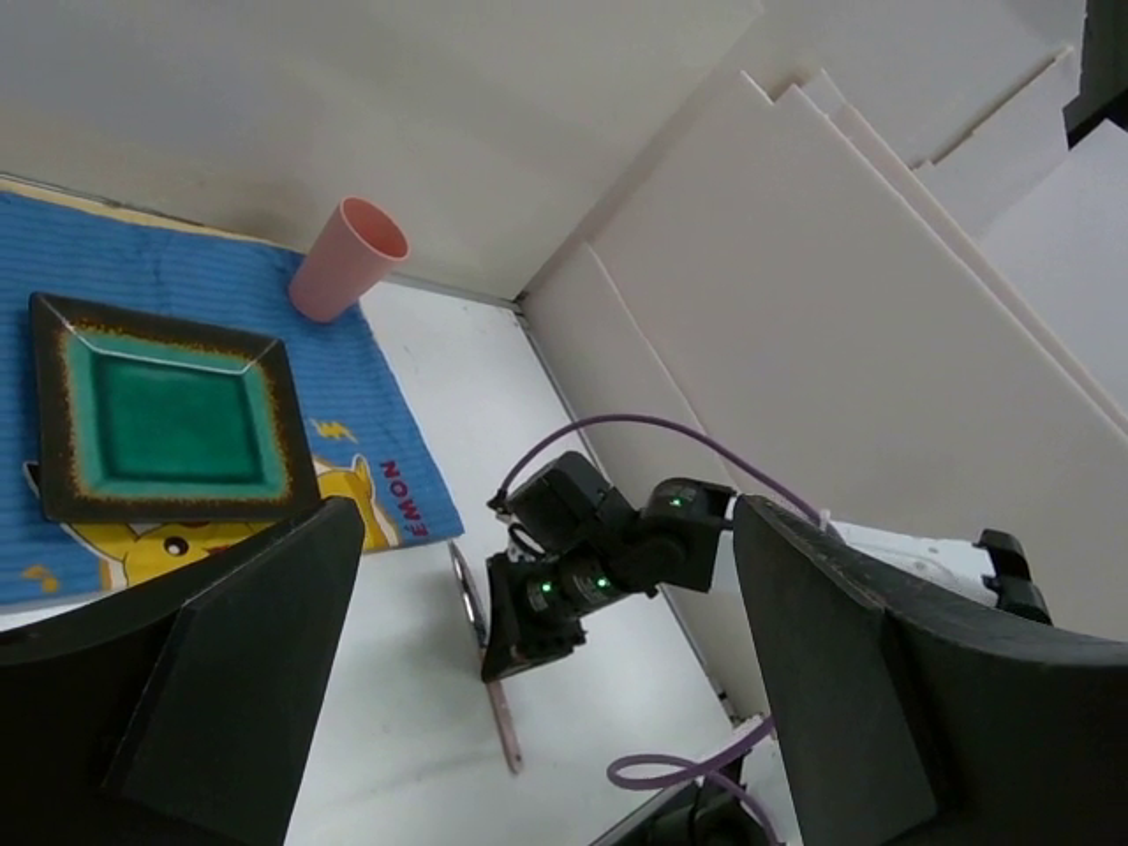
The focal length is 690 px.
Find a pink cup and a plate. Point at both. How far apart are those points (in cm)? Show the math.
Pink cup: at (358, 247), depth ~ 69.6 cm
Plate: at (170, 418), depth ~ 56.8 cm
Gap across the image ~ 21.2 cm
Depth gap = 69.6 - 56.8 = 12.8 cm
Straight-line distance = sqrt(gap across the image**2 + depth gap**2) = sqrt(21.2**2 + 12.8**2) = 24.8 cm
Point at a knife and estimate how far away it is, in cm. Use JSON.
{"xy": [471, 600], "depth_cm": 69.0}
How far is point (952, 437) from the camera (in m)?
0.779
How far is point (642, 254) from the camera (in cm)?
103.2
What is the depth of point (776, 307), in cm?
90.5
